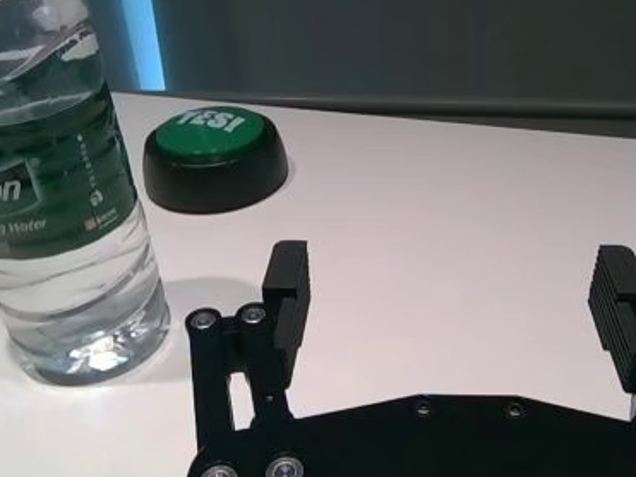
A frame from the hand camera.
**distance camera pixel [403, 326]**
31 centimetres

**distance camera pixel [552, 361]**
28 centimetres

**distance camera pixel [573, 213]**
37 centimetres

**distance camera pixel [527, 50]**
73 centimetres

